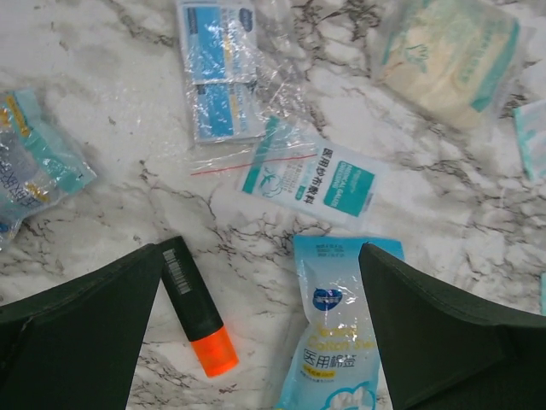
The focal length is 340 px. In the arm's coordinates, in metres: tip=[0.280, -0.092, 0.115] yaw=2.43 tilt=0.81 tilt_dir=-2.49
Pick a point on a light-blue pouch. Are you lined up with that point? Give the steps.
Light-blue pouch: pixel (334, 369)
Going straight down, the gripper lands at: (238, 223)
Error right in the image ≈ 0.066 m
Error up in the image ≈ -0.108 m
Image right, in the arm's axes = (cos(yaw), sin(yaw)) = (cos(2.43), sin(2.43)) = (-0.757, 0.653)
Image up, in the arm's axes = (-sin(yaw), cos(yaw)) = (-0.653, -0.757)
Move = error right × image right + error up × image up = 0.066 × (-0.757, 0.653) + (-0.108) × (-0.653, -0.757) = (0.021, 0.125) m
Target = tip + move = (0.280, -0.092) + (0.021, 0.125) = (0.301, 0.033) m
Length of the move = √(0.021² + 0.125²) = 0.127 m
Lined up (within 0.02 m)? 0.127 ≥ 0.02, so no
